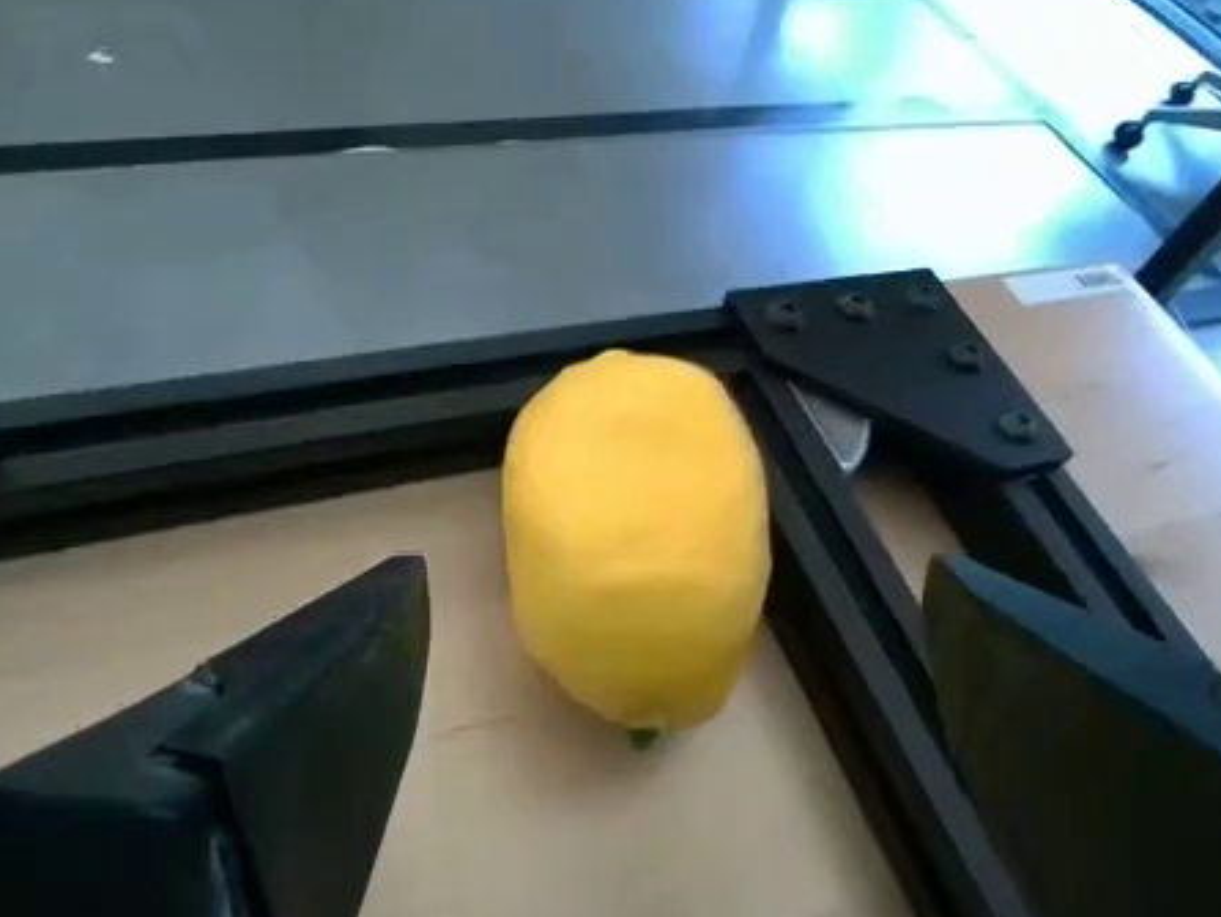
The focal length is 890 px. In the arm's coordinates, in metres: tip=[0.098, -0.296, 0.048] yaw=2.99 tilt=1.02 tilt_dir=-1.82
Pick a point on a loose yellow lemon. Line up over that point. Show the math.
Loose yellow lemon: pixel (639, 540)
Where the gripper would land: (635, 724)
Gap right in the image ≈ -0.003 m
Gap up in the image ≈ 0.021 m
Image right, in the arm's axes = (cos(yaw), sin(yaw)) = (cos(2.99), sin(2.99)) = (-0.989, 0.151)
Image up, in the arm's axes = (-sin(yaw), cos(yaw)) = (-0.151, -0.989)
Move = gap right × image right + gap up × image up = -0.003 × (-0.989, 0.151) + 0.021 × (-0.151, -0.989) = (0.000, -0.021) m
Goal = tip + move = (0.098, -0.296) + (0.000, -0.021) = (0.098, -0.317) m
Length of the move = √(0.000² + (-0.021)²) = 0.021 m
Lined up before moving (within 0.02 m)? 0.021 ≥ 0.02, so no
